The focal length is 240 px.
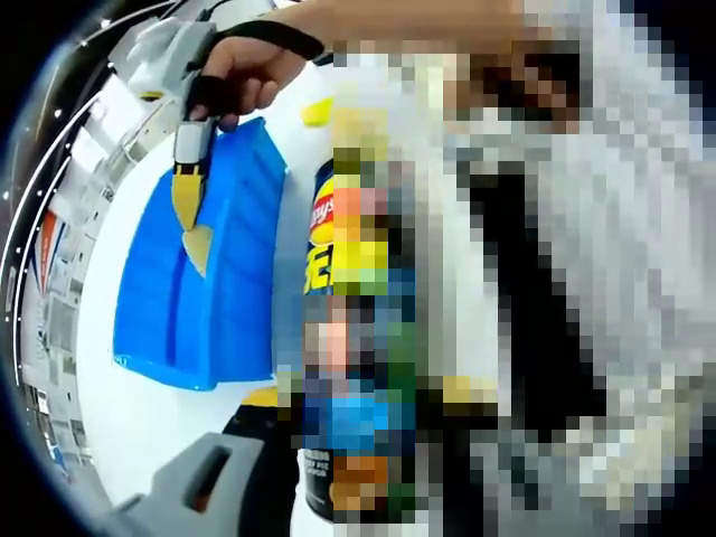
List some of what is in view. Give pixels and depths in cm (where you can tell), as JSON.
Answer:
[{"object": "chip can", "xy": [321, 218]}, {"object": "blue box", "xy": [201, 291]}, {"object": "pale chip", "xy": [199, 247], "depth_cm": 16.0}]

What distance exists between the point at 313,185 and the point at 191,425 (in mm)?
277

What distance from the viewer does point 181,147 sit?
11.2cm

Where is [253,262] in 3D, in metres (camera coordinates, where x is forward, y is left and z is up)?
(0.157, 0.081, 0.008)

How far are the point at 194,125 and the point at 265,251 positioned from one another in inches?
4.65

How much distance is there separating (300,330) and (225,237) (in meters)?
0.085

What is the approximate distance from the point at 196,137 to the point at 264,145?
0.075 meters

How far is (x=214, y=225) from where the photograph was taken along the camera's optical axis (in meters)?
0.223

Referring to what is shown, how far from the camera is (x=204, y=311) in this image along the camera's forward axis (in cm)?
10.2

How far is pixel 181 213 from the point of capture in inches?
5.66

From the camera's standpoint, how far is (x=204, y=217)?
23.4 cm

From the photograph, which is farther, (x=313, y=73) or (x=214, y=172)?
(x=313, y=73)

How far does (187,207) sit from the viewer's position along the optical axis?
0.143 meters

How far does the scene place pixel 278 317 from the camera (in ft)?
0.568

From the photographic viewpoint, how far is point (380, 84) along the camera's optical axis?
0.280 metres

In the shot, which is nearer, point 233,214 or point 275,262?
point 233,214

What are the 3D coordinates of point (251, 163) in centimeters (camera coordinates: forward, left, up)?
(15.7, 9.0, 8.6)
